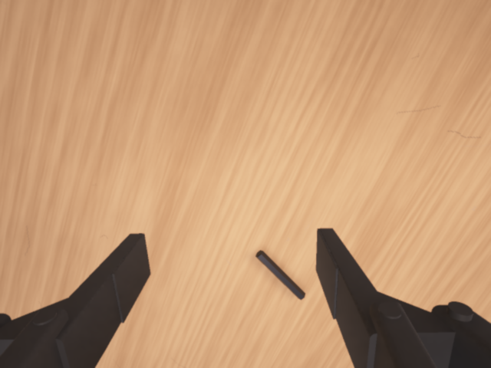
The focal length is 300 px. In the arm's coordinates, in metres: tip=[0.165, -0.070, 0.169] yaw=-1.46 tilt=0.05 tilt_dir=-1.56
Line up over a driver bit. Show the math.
Driver bit: at (280, 274)
Going straight down, the gripper lands at: (232, 192)
Offset right in the picture: about 0.028 m
Offset up in the picture: about -0.056 m
Picture right, in the arm's axes = (cos(yaw), sin(yaw)) = (cos(-1.46), sin(-1.46)) = (0.111, -0.994)
Picture up, in the arm's axes = (-sin(yaw), cos(yaw)) = (0.994, 0.111)
Move = offset right * picture right + offset up * picture up = 0.028 * (0.111, -0.994) + (-0.056) * (0.994, 0.111) = (-0.053, -0.034) m
New position = tip + move = (0.165, -0.070) + (-0.053, -0.034) = (0.112, -0.104) m
Length of the move = sqrt((-0.053)^2 + (-0.034)^2) = 0.063 m
Lined up already (within 0.02 m)? 0.063 >= 0.02, so no
